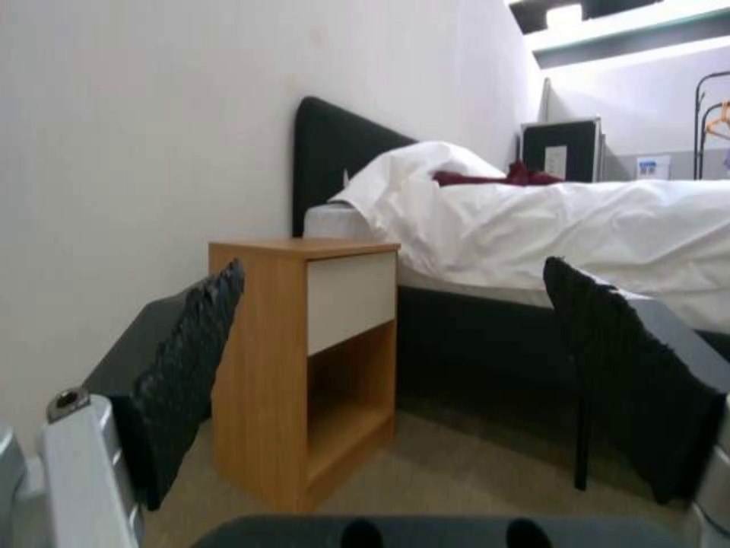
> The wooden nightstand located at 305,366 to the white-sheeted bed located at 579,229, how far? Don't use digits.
sixty-six centimetres
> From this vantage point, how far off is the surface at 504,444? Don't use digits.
one hundred six centimetres
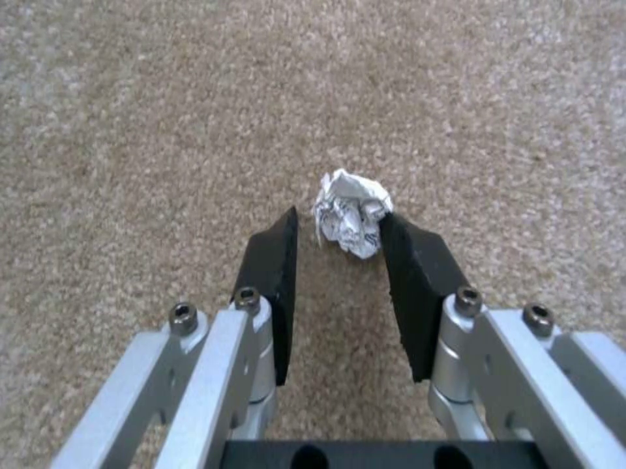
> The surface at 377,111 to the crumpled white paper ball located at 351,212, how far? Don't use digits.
five centimetres
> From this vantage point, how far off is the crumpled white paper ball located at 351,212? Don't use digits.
thirteen centimetres
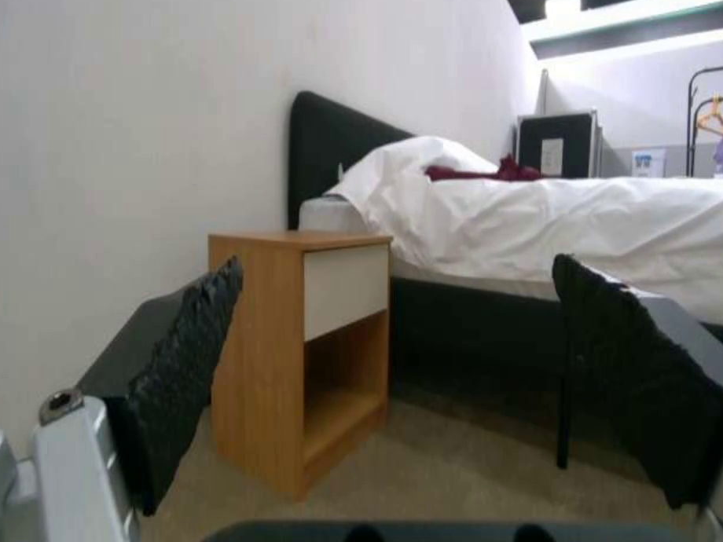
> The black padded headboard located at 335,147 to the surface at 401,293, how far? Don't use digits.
sixty-five centimetres
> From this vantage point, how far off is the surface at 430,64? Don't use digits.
two hundred thirty-seven centimetres
